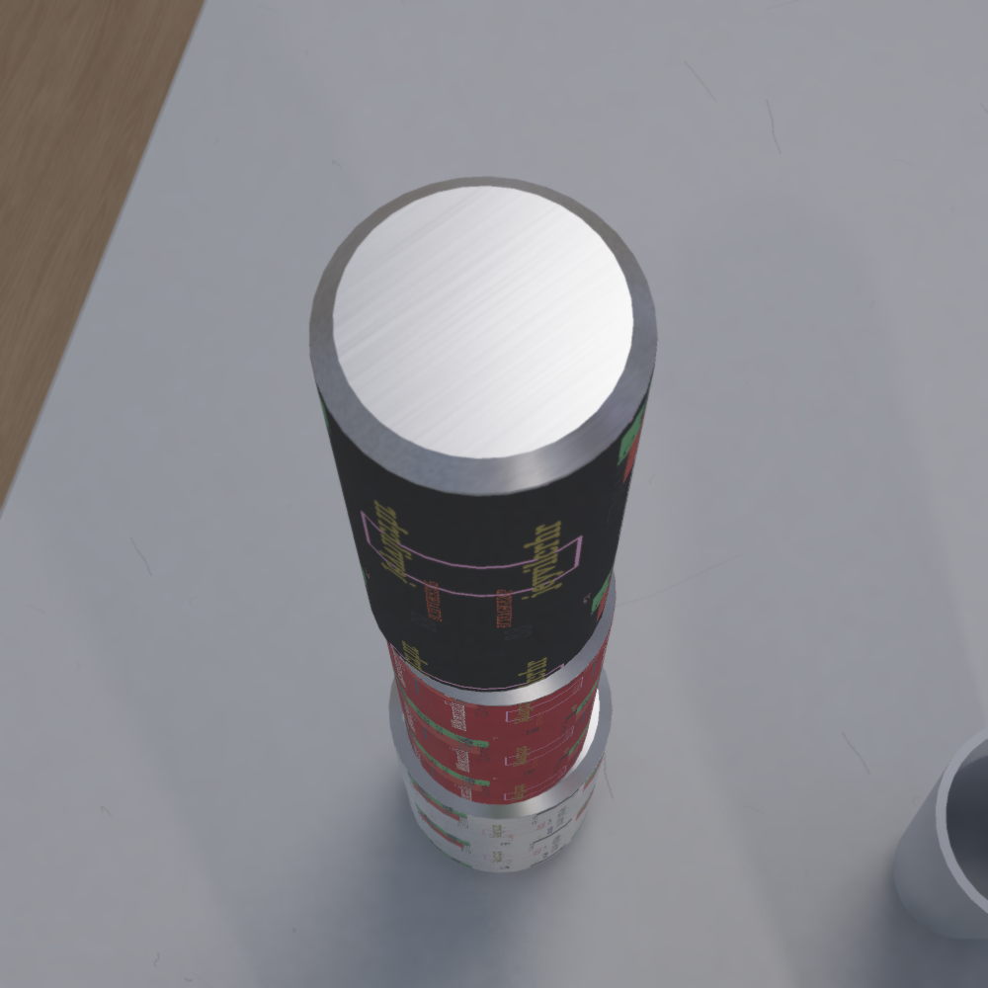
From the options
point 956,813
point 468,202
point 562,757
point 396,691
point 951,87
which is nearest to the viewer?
point 468,202

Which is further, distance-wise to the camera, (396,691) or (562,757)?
(396,691)

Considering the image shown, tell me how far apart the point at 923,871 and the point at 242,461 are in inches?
11.44

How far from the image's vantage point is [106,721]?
0.641m

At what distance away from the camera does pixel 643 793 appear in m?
0.631

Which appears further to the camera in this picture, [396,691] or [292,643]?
[292,643]

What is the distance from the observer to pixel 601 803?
0.630 m

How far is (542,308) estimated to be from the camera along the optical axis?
0.871 feet

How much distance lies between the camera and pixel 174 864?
0.623 metres

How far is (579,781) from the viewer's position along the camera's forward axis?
0.513m

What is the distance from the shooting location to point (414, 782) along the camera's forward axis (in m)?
0.522

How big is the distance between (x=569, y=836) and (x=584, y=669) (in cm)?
23.1

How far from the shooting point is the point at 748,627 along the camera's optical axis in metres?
0.652

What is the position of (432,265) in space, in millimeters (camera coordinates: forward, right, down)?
(268, -9, -35)

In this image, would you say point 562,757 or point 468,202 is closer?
point 468,202

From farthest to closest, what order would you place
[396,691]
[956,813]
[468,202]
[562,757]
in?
1. [956,813]
2. [396,691]
3. [562,757]
4. [468,202]

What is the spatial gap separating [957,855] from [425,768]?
222 mm

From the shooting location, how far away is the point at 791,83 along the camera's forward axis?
28.77 inches

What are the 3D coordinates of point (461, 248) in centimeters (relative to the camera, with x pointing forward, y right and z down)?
(26.9, -0.5, -3.7)

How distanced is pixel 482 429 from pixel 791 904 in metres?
0.405

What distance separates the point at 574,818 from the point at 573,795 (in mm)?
55

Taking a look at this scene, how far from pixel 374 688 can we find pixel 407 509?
1.239 feet

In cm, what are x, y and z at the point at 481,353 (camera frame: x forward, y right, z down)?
(26.3, -0.2, -2.1)
